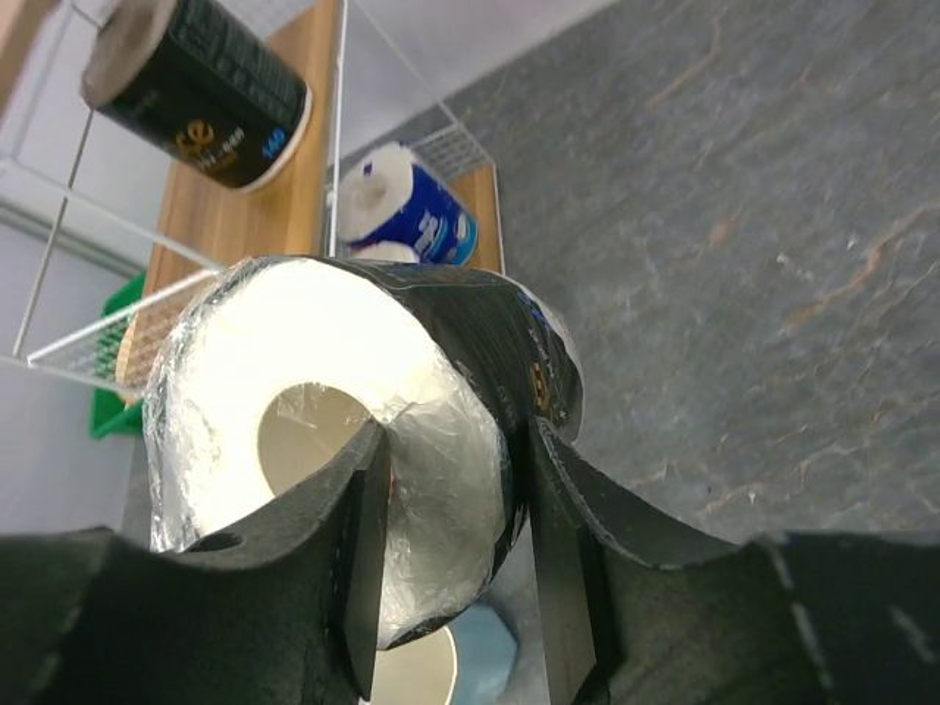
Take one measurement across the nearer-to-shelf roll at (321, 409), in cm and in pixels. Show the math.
Actual size ≈ 10.0 cm
Endpoints: (165, 341), (519, 495)
Apparent size = √((519 - 165)² + (495 - 341)²) = 386 px
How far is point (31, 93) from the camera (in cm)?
69.6
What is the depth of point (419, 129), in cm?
74.3
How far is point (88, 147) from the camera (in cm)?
77.7
